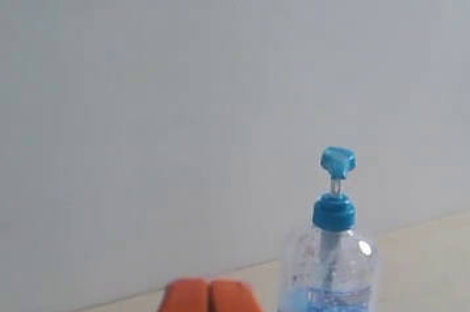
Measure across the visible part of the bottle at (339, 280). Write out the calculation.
Actual size ≈ 7.8 cm
Edges: (282, 274), (375, 284)
Apparent size = √((375 − 282)² + (284 − 274)²) = 94 px
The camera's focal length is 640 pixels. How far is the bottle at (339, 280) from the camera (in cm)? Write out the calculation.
Distance = focal length × actual size ÷ apparent size = 640 × 7.8 ÷ 94 = 53.1 cm
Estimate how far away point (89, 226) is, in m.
0.733
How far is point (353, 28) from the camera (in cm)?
81.4
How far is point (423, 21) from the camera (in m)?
0.865
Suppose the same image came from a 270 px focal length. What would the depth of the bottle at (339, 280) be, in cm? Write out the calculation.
Distance = focal length × actual size ÷ apparent size = 270 × 7.8 ÷ 94 = 22.4 cm
